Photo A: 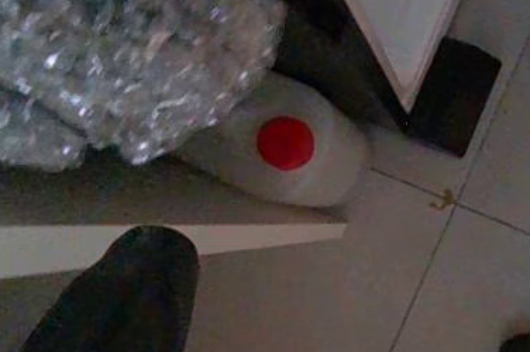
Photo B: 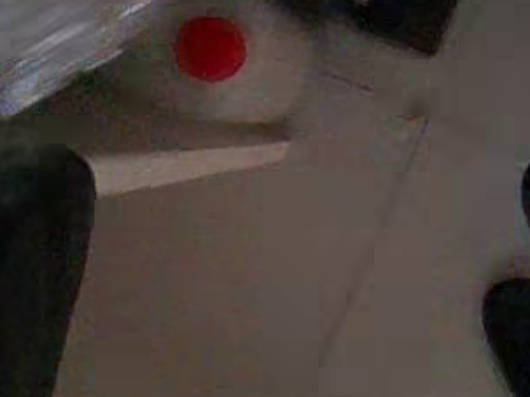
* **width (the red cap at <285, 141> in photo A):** 0.05m
